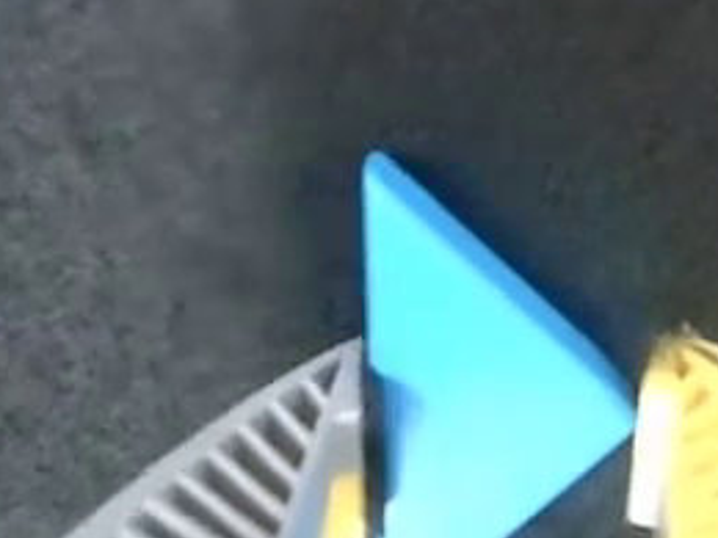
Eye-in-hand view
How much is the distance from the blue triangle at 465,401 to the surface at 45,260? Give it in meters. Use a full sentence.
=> distance from the blue triangle at 465,401 to the surface at 45,260 is roughly 0.037 meters
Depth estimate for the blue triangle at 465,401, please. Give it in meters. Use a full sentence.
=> The blue triangle at 465,401 has a depth from the camera of 0.109 meters.
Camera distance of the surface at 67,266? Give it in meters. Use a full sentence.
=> The estimated depth of the surface at 67,266 from the camera is 0.104 meters.
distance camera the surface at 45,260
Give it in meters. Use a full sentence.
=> From where the picture was taken, the surface at 45,260 is about 0.104 meters away.
